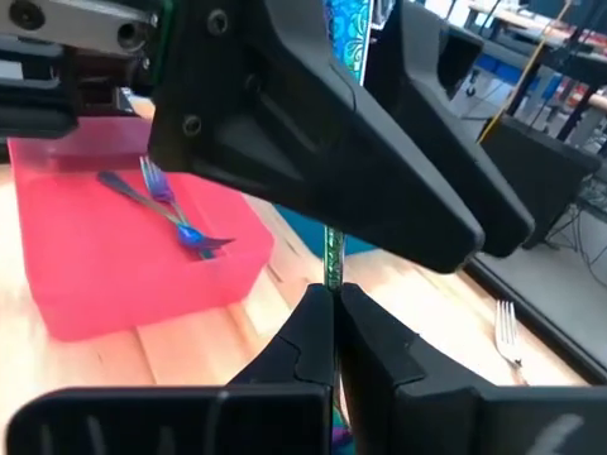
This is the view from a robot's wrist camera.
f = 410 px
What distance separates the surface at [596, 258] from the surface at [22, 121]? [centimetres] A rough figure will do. approx 307 centimetres
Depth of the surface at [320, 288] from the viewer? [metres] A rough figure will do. Roughly 0.10 metres from the viewpoint.
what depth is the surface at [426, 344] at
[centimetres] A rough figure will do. Depth: 7 centimetres.
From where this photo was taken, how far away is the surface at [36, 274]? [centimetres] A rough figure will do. About 34 centimetres.
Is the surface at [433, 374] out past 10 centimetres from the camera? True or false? false
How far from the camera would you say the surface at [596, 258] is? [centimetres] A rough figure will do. 252 centimetres.
